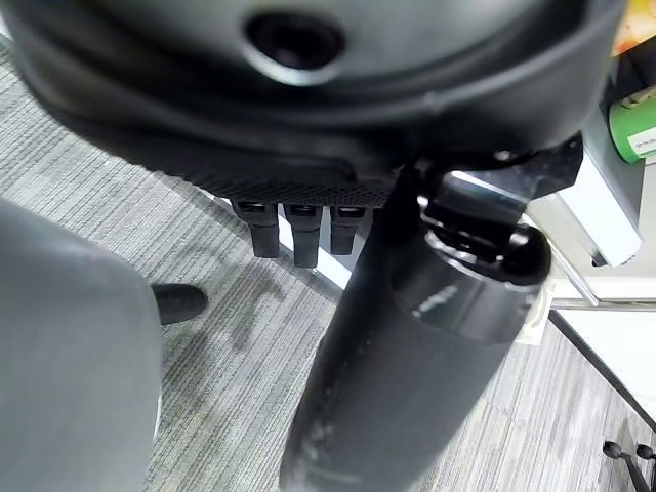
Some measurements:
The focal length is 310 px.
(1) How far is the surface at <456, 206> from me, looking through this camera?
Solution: approximately 2.4 inches
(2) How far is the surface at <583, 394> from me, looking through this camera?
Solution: approximately 45.6 inches
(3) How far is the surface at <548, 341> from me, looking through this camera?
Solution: approximately 42.8 inches
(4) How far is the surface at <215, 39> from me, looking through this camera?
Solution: approximately 1.8 inches
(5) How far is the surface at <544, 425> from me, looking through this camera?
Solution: approximately 40.8 inches
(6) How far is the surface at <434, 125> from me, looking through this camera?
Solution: approximately 2.1 inches
